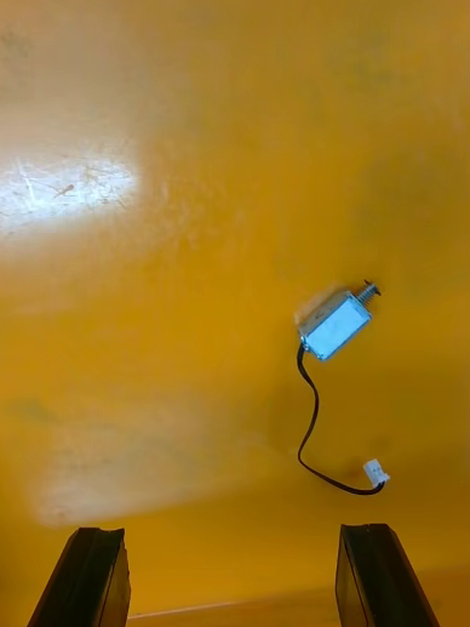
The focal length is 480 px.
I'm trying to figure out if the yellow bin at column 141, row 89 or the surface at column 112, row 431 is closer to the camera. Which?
yellow bin at column 141, row 89
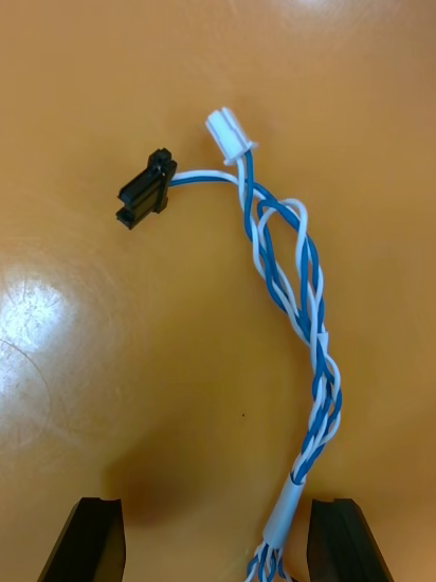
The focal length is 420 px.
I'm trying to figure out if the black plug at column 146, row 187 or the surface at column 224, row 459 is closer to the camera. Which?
black plug at column 146, row 187
